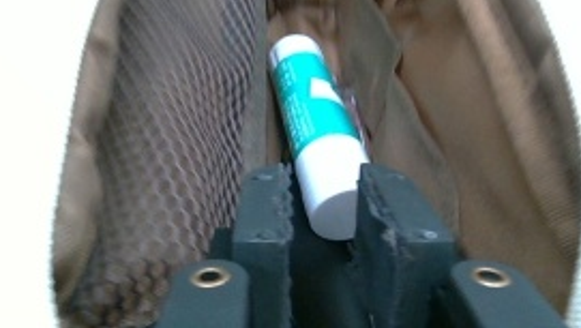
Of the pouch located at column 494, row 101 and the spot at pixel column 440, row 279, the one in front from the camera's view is the spot at pixel column 440, row 279.
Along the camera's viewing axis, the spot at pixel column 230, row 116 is 5.2 inches out.
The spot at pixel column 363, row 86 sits 6.9 inches from the camera.
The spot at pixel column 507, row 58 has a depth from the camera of 3.9 inches.
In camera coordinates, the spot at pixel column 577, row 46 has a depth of 9.3 inches.
